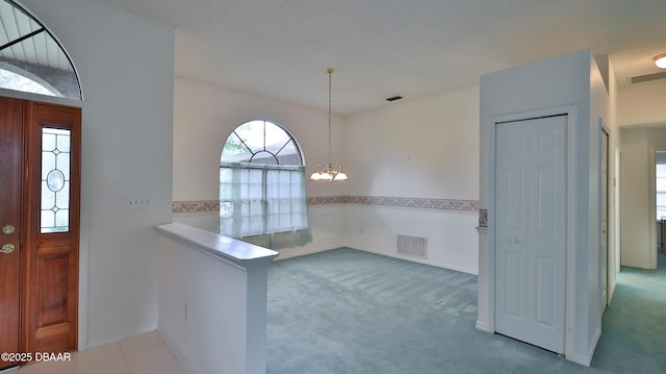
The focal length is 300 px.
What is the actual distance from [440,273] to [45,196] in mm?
4808

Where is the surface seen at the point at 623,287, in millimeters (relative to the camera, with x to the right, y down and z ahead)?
(4030, 1384, 4223)

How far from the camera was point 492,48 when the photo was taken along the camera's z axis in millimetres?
3383

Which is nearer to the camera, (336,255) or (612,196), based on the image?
(612,196)

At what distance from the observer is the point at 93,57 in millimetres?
2570

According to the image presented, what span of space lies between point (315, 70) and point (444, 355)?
3.54 metres

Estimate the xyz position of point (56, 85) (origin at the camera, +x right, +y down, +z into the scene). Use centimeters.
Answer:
(-223, -82, 246)

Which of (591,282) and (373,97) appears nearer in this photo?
(591,282)

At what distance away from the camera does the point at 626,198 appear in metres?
5.26

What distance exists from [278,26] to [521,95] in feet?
7.70

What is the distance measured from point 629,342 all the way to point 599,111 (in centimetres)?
209

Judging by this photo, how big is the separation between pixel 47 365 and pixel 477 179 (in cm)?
528

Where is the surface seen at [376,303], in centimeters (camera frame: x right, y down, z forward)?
(51, 136, 356)

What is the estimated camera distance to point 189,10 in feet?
8.83

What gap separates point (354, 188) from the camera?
6.73m

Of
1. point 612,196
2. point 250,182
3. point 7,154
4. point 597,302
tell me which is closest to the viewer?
point 7,154

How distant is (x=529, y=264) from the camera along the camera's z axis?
106 inches

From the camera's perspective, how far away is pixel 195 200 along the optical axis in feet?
15.0

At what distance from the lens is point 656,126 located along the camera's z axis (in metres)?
4.89

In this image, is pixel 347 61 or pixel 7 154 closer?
pixel 7 154

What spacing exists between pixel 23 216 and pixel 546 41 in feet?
16.3

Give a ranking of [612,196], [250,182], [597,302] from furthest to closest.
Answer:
1. [250,182]
2. [612,196]
3. [597,302]

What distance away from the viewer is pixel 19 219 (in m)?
2.29
